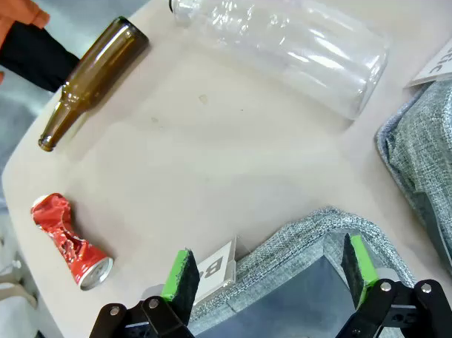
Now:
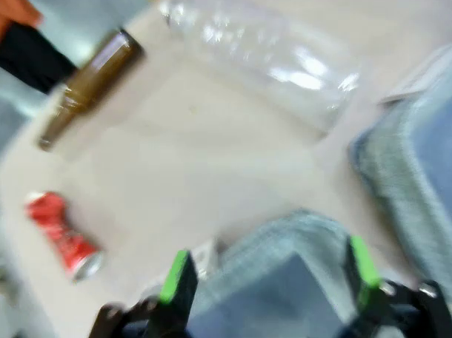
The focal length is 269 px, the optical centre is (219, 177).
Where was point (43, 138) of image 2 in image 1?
[43, 137]
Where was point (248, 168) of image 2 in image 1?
[267, 162]
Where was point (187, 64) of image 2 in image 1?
[195, 51]
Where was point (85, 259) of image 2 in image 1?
[94, 266]
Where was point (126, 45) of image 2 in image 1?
[126, 33]
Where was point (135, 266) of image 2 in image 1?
[146, 272]
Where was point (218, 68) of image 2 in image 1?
[230, 53]
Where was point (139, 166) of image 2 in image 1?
[147, 164]
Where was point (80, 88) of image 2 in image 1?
[79, 81]
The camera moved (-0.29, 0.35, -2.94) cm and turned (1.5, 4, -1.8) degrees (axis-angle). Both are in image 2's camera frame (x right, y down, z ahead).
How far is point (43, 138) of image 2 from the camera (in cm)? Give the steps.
In image 1: (43, 137)
Lens distortion: too large to triangulate
Depth ≈ 31.6 cm
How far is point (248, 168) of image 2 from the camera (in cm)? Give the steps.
In image 1: (267, 162)
Lens distortion: small
Corrected for the turn = (267, 162) rotated by (-1.5, -4, 1.8) degrees = (248, 170)
Parallax in y = 170 - 168 = 2 px, too small to triangulate
Depth ≈ 28.2 cm
